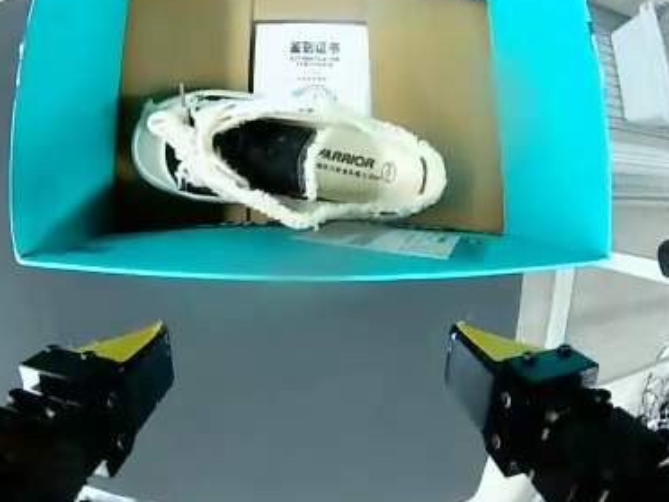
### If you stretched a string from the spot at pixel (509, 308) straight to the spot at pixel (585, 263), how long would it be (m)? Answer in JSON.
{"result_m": 0.177}

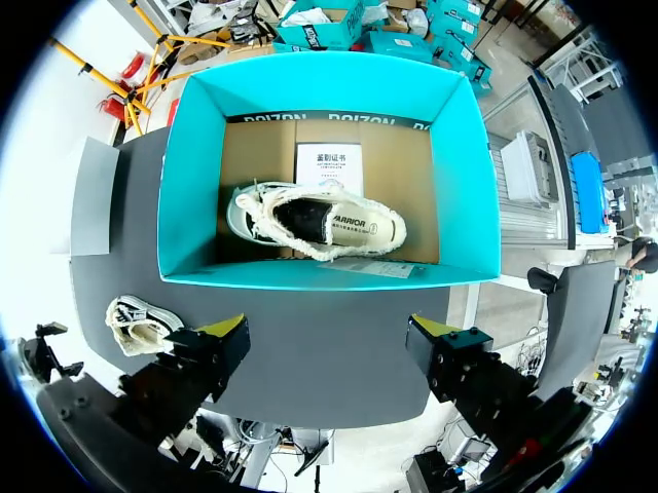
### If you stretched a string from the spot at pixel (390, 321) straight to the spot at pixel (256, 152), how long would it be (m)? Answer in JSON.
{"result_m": 0.378}

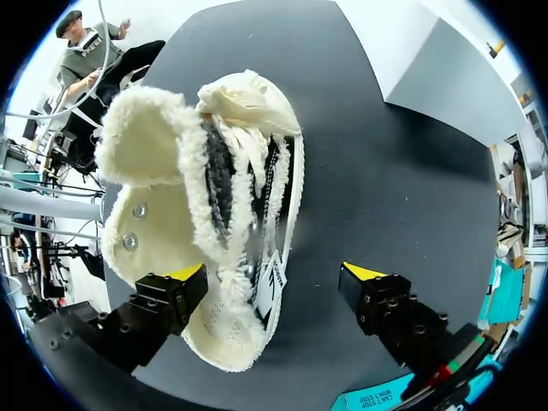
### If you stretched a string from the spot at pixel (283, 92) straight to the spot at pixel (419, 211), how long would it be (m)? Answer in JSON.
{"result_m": 0.198}

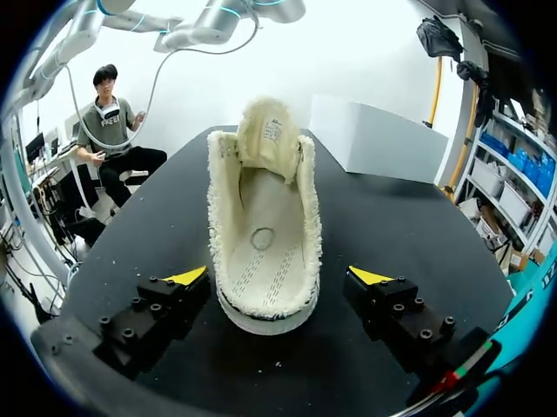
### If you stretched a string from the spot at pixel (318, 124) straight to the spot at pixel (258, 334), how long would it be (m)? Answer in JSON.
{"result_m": 0.561}

